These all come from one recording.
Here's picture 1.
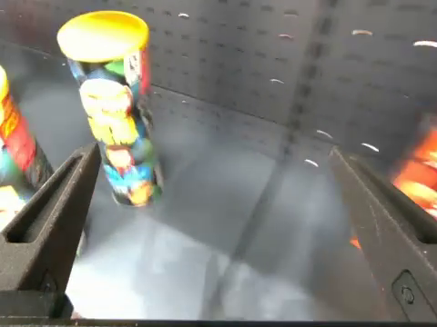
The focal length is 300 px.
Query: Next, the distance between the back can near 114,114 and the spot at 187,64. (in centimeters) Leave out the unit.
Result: 18.5
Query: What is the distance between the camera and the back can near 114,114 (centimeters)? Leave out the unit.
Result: 27.0
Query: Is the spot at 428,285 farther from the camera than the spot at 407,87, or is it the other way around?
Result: spot at 407,87
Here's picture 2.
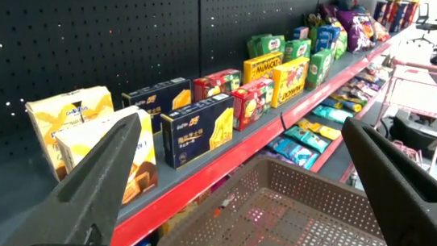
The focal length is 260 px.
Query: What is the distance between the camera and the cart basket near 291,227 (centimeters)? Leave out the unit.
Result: 53.2
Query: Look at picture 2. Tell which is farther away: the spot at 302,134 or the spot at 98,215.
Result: spot at 302,134
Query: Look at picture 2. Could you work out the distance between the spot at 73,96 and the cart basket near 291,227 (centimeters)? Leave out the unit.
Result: 47.1
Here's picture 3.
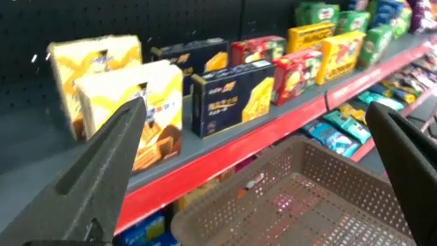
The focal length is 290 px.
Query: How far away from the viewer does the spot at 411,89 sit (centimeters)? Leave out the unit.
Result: 151.3
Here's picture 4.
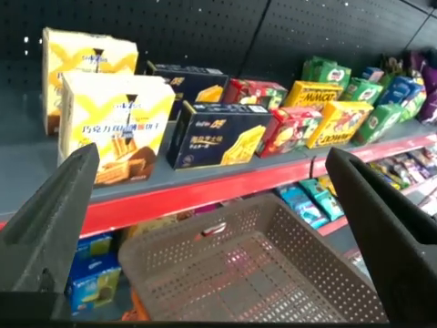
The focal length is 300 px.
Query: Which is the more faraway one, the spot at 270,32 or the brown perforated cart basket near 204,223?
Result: spot at 270,32
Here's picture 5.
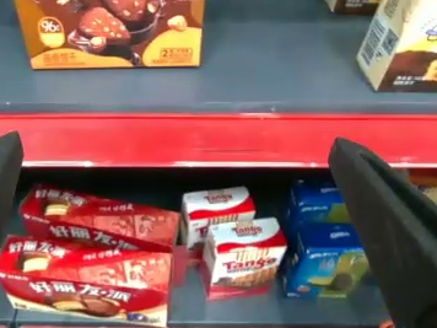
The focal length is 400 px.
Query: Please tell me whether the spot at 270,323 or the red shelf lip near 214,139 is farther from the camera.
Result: spot at 270,323
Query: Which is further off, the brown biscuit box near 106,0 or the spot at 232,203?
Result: spot at 232,203
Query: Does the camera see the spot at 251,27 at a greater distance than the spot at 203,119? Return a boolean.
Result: True
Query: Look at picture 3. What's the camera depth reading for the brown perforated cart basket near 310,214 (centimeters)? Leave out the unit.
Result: 52.6
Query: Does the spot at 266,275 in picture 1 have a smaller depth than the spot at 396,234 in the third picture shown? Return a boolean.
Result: True
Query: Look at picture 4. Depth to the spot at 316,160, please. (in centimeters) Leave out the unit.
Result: 65.3
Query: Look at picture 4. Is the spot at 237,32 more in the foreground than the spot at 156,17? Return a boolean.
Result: False
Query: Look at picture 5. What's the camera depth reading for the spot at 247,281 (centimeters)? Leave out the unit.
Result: 61.7
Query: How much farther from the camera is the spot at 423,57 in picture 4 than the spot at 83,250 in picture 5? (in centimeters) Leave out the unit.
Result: 70.1
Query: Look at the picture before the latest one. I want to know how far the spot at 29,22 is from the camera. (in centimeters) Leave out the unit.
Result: 43.2
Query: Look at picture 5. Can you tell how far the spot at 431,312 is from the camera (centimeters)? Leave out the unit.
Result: 8.8
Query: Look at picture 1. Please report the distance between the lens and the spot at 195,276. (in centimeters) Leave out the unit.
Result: 32.4
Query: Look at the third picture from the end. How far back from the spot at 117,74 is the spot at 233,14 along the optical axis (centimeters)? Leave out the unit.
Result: 37.6
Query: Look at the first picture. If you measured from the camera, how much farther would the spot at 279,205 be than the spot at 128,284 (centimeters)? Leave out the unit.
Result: 8.1
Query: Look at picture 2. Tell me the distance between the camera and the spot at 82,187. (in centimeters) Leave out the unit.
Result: 8.0
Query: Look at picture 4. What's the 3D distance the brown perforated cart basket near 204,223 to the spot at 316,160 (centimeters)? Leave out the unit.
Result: 30.5
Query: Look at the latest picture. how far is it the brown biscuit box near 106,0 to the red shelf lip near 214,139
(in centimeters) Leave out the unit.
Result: 12.3
